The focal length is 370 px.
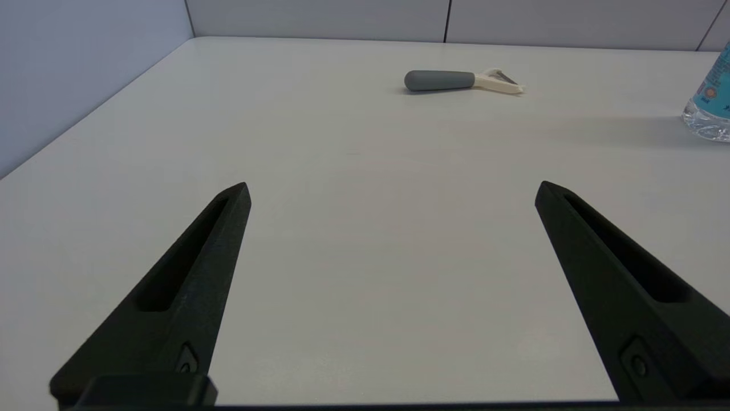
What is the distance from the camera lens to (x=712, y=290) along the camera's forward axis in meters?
0.220

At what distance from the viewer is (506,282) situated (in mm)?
223

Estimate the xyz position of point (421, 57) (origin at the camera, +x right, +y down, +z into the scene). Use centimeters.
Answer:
(7.5, -22.3, 53.5)

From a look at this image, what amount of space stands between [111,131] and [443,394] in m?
0.375

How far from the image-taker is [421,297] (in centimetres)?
21.4

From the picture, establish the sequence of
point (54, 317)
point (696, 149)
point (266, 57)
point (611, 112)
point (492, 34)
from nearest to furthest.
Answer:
point (54, 317) < point (696, 149) < point (611, 112) < point (266, 57) < point (492, 34)

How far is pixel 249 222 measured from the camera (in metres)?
0.259

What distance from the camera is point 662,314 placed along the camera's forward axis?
0.229ft

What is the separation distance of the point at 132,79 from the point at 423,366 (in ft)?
1.582

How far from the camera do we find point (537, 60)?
538 millimetres

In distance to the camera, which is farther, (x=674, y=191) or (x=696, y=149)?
(x=696, y=149)

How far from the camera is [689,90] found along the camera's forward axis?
463mm

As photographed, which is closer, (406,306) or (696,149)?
(406,306)

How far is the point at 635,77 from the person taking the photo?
19.37 inches

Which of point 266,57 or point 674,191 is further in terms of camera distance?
point 266,57

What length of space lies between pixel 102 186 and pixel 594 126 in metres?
0.458

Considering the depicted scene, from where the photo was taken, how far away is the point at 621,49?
1.955 ft

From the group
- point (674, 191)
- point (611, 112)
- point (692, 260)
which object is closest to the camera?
point (692, 260)

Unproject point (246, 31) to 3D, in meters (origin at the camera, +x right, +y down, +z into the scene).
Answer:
(-0.198, -0.286, 0.585)

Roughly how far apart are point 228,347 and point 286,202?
0.118m

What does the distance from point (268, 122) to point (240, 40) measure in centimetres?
29.0

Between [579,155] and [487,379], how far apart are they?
24.6cm

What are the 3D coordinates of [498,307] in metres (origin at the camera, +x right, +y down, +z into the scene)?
(0.073, 0.055, 0.209)
